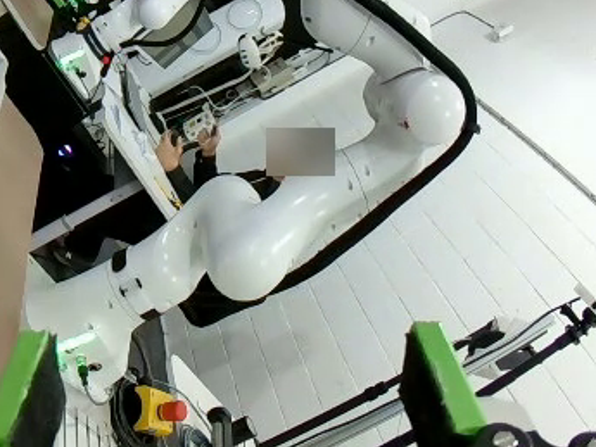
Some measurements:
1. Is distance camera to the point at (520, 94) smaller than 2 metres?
no
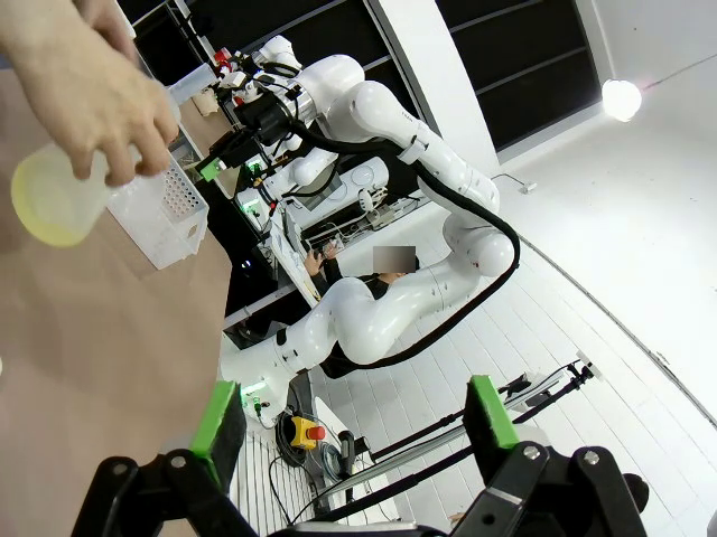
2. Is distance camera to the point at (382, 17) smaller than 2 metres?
no
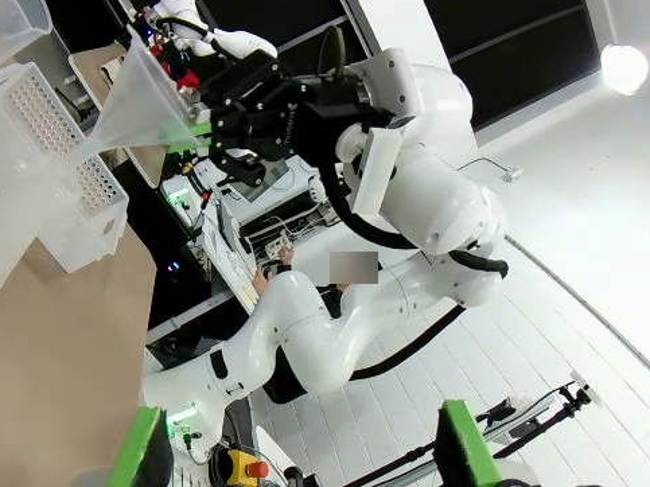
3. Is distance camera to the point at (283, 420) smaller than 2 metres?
no
